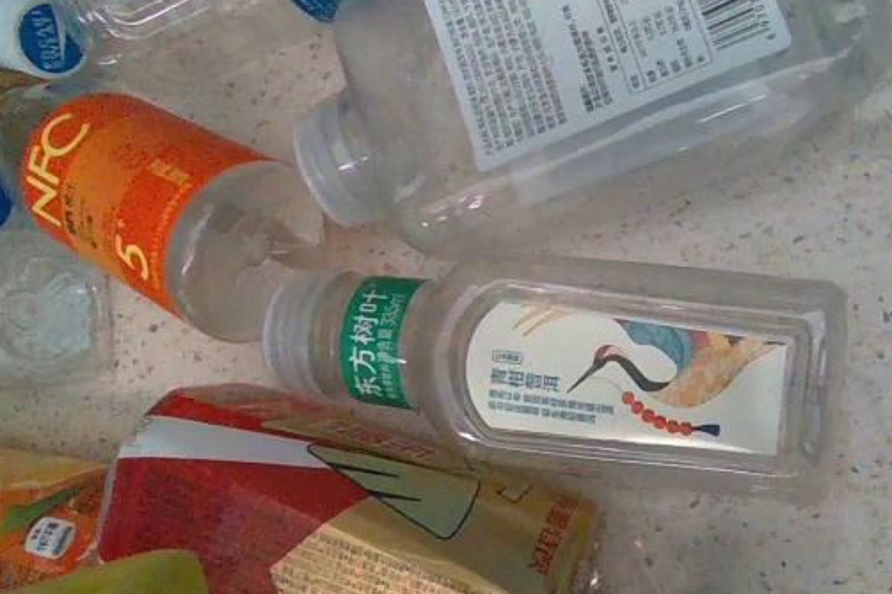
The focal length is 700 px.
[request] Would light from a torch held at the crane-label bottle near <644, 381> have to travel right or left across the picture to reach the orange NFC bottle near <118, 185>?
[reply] left
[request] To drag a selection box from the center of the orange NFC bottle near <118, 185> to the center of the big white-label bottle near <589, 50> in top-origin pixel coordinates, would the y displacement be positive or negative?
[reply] negative
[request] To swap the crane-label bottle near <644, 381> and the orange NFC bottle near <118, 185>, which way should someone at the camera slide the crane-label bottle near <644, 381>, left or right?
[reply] left
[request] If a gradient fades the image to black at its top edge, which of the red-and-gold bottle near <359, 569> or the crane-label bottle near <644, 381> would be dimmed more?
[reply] the crane-label bottle
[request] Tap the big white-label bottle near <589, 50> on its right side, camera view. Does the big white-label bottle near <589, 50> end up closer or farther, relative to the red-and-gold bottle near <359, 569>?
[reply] closer
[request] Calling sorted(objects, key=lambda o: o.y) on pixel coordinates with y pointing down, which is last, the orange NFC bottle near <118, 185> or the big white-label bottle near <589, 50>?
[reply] the orange NFC bottle
